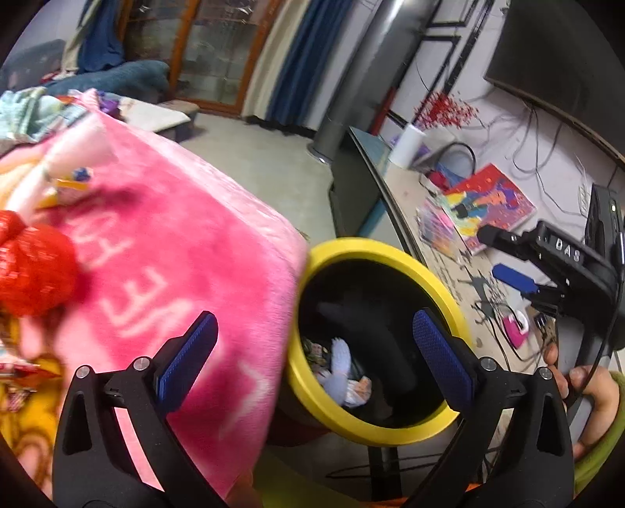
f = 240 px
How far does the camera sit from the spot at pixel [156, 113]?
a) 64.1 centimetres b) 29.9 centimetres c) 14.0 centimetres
a) 64.1 centimetres
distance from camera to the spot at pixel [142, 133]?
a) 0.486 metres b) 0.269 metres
b) 0.269 metres
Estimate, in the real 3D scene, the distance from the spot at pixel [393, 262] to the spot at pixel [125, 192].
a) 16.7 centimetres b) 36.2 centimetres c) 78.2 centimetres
b) 36.2 centimetres
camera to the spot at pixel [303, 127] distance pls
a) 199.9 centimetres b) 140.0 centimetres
a) 199.9 centimetres
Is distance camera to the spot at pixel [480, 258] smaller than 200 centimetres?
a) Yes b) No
a) Yes
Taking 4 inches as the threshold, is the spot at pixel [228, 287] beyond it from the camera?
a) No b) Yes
b) Yes
